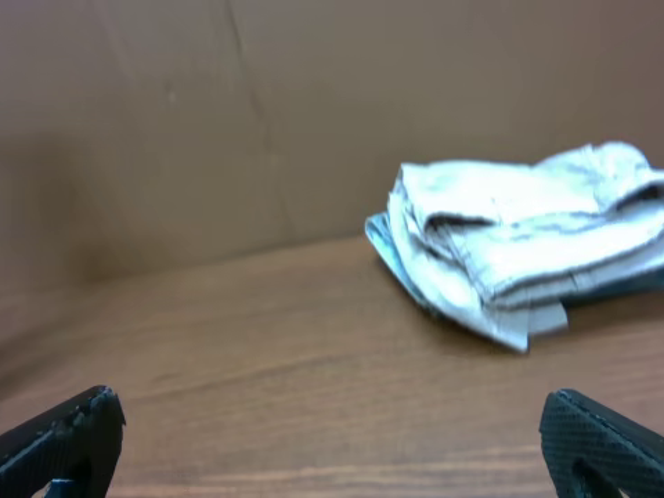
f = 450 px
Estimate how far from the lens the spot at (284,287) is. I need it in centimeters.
55.5 cm
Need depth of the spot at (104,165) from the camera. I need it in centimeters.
60.4 cm
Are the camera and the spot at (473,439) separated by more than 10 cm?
yes
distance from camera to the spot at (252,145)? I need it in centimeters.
59.1 cm
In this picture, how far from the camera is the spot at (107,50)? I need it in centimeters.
53.4 cm
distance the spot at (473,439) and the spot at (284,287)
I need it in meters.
0.308 m
